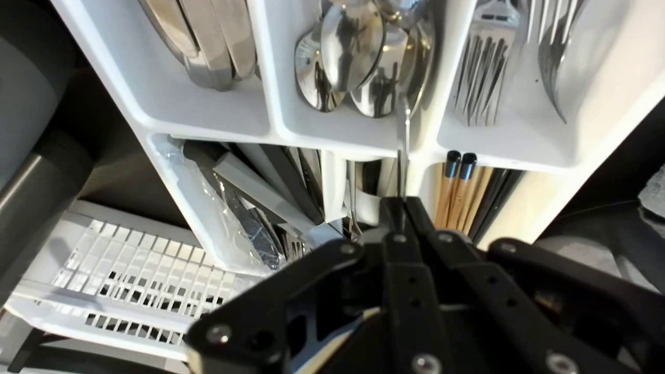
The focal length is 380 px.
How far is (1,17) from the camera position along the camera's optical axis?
0.693ft

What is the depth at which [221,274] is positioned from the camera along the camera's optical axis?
43.6 cm

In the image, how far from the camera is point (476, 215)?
0.981ft

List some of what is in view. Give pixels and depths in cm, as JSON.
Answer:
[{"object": "white tray", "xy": [218, 119], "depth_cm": 24.0}, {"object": "slender metal utensil", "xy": [403, 132], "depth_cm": 22.2}, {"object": "spoons", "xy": [354, 47], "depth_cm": 19.8}]

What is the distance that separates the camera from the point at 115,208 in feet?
1.431

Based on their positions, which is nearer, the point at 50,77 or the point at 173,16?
the point at 173,16

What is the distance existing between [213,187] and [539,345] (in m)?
0.283

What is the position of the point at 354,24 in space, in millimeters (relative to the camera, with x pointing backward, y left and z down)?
(-191, -9, -82)

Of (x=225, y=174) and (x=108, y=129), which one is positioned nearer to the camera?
(x=225, y=174)

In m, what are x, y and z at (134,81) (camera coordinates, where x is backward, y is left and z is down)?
(-0.224, 0.118, -0.063)

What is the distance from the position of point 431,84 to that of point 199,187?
0.211 meters

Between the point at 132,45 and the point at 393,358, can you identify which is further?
the point at 132,45

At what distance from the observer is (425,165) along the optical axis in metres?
0.234

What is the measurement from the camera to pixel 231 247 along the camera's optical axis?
399mm

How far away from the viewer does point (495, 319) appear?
0.274 feet

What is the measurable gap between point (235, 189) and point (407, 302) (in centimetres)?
23.1

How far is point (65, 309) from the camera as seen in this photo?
50.2cm

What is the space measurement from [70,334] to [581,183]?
23.32 inches
